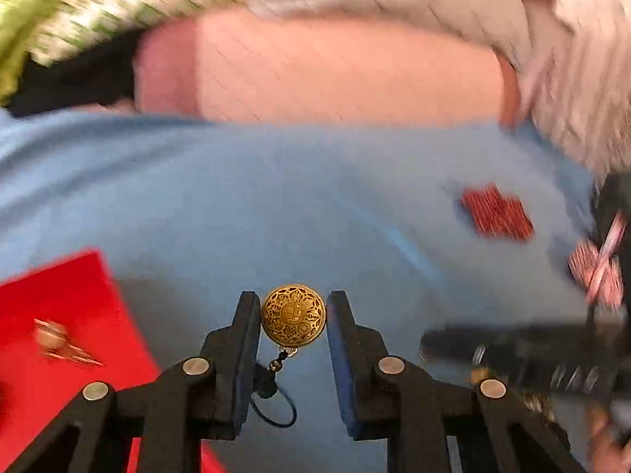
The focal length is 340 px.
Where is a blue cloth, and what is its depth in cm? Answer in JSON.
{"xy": [198, 213], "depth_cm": 31.2}
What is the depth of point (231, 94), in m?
0.48
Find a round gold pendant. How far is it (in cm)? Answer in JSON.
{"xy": [295, 314], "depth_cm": 11.8}
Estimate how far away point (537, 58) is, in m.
0.60
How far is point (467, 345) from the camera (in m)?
0.15
